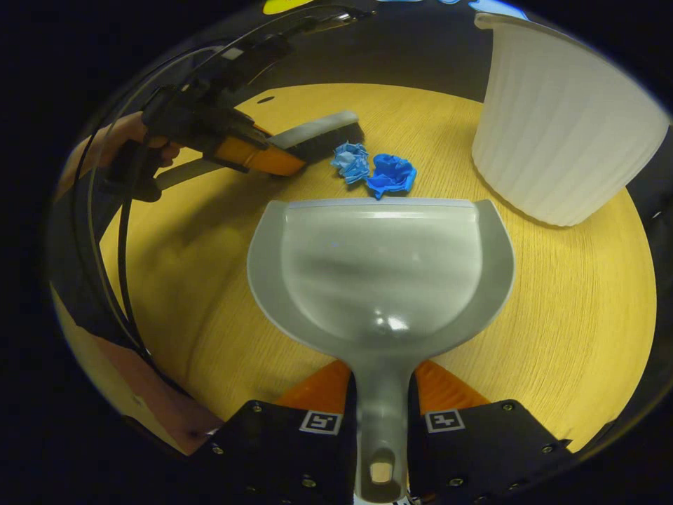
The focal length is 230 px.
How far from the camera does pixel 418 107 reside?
11.95 inches

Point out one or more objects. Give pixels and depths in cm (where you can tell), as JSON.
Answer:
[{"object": "light blue paper wad", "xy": [350, 161], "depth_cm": 21.7}, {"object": "grey dustpan", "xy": [378, 273], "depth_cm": 17.3}, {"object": "dark blue wad", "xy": [389, 175], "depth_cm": 20.8}, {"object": "broom", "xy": [319, 135], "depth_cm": 23.8}, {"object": "white ribbed garbage bin", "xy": [561, 133]}, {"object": "wooden desk", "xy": [561, 294], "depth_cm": 12.9}]

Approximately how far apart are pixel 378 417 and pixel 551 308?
18.6 centimetres

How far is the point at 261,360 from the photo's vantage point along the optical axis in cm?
16.6

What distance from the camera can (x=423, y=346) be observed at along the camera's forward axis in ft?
0.409

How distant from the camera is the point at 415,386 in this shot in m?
0.091

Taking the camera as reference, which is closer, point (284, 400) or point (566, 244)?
point (284, 400)

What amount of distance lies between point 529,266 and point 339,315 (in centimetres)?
18.1

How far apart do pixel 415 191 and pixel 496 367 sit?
0.204m

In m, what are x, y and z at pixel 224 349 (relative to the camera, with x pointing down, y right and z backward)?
(0.101, -0.112, -0.176)

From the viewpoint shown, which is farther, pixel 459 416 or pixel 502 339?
pixel 502 339

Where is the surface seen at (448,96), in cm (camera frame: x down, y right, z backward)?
(-39.2, 21.5, -32.7)

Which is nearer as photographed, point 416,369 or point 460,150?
point 416,369

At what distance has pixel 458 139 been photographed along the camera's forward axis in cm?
24.6

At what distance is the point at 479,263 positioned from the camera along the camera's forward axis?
6.11 inches

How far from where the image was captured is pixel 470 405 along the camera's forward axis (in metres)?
0.064

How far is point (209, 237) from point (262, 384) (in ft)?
0.617

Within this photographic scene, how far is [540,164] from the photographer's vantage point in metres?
0.115
